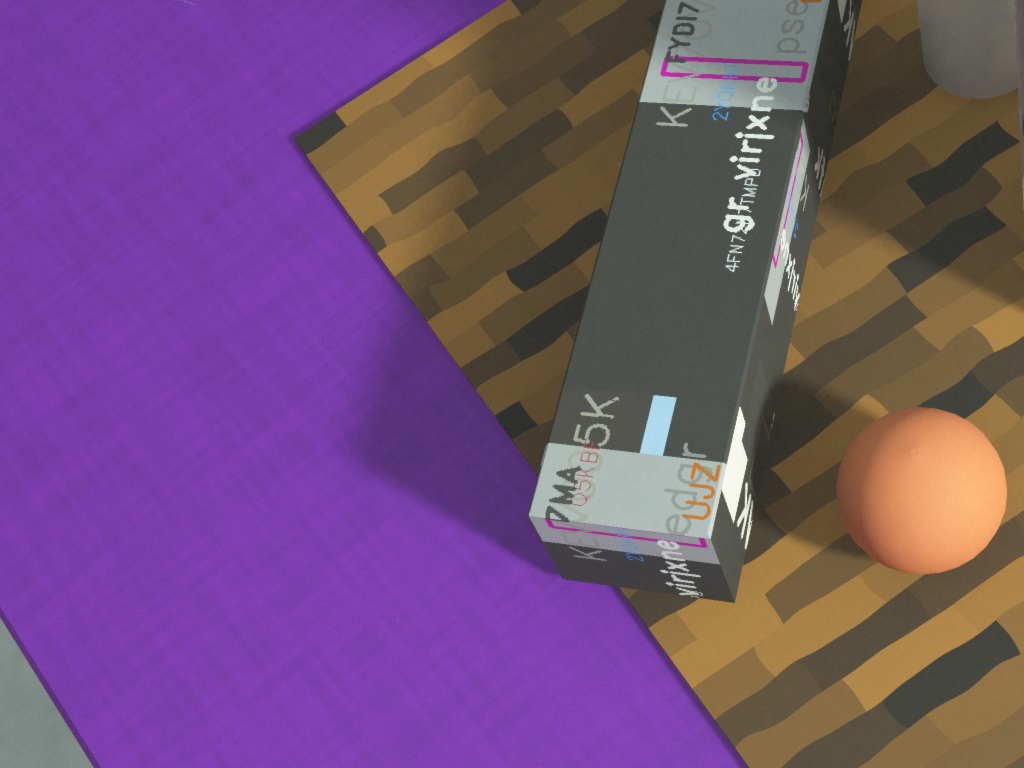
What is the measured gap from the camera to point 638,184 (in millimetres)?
506

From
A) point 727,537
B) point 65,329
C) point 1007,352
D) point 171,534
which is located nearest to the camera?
point 727,537

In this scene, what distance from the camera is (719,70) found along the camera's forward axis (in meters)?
0.518

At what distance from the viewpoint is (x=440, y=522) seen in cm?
51.9

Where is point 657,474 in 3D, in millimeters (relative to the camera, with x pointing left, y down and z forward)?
(-35, 22, 462)

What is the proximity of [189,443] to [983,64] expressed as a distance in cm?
24.3

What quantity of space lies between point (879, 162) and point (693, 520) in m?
0.139

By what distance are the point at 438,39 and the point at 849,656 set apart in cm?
24.2

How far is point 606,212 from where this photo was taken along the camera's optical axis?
0.553 metres

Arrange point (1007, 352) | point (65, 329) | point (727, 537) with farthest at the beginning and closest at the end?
point (65, 329), point (1007, 352), point (727, 537)

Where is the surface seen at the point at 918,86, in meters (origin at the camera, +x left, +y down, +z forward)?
(-0.114, -0.084, 0.547)

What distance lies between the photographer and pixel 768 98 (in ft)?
1.670

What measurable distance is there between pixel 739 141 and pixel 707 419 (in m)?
0.082

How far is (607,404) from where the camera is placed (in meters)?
0.475

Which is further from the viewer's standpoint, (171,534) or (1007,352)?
(171,534)

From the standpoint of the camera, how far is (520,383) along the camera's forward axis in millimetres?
531

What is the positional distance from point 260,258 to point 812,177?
0.166 metres

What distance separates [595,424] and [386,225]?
12.5 centimetres

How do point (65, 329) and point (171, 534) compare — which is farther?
point (65, 329)

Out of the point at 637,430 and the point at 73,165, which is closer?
the point at 637,430

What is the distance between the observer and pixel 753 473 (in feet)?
1.604

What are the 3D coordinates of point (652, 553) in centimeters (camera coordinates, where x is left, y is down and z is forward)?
(-3.4, 4.1, 46.8)

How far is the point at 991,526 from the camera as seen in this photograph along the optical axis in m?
0.453
